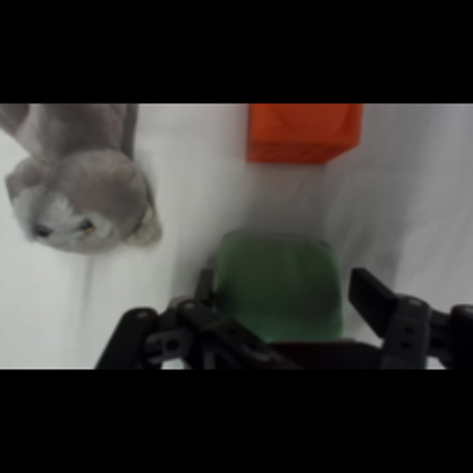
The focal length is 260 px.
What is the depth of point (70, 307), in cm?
19.5
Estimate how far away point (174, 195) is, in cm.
18.5
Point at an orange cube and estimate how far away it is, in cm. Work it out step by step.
Pixel: (292, 134)
Edge pixels: (250, 134), (360, 134)
Size in pixels = 360 - 250 = 110 px
True size ≈ 5.6 cm
Distance = focal length × true size / size in pixels = 260 × 5.6 / 110 = 13.2 cm
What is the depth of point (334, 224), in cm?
18.5
